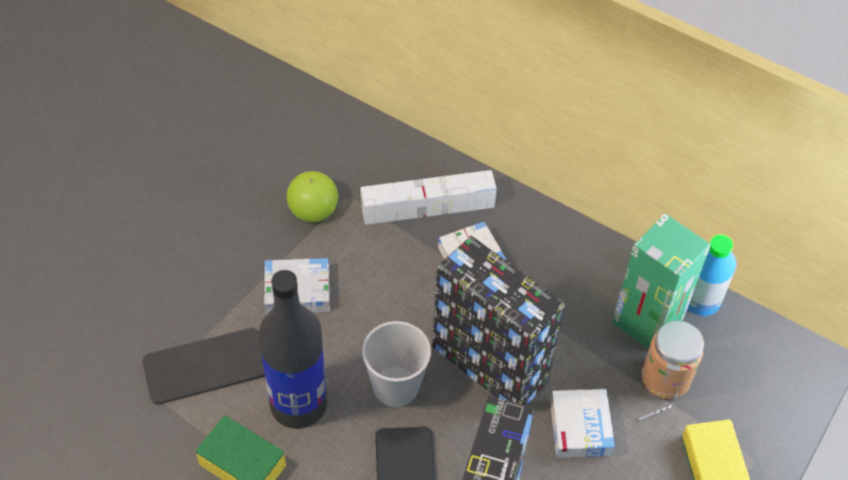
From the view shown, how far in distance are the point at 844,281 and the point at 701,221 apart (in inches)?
9.38

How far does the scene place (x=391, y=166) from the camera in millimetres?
1962

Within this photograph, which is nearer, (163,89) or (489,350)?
(489,350)

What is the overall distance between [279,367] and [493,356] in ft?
0.92

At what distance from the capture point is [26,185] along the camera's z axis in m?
1.92

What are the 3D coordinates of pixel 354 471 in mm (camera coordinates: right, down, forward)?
(-90, 299, 1676)

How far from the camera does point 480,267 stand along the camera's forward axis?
161.8cm

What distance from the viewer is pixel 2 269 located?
183.9 cm

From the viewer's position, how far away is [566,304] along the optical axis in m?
1.83

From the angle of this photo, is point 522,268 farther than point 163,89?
No

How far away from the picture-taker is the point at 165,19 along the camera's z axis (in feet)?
6.96

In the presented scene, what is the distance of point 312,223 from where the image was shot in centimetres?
189.8

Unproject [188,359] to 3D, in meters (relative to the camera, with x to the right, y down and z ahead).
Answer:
(-0.318, 0.161, 1.754)

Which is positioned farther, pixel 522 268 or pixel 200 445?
pixel 522 268

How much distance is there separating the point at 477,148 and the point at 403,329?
2.154ft

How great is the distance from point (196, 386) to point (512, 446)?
526 millimetres

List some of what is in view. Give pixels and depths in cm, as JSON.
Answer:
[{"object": "phone", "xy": [203, 366], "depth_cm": 174.9}, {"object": "jar", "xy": [672, 359], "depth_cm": 166.5}]

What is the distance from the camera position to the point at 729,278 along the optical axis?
1.76m
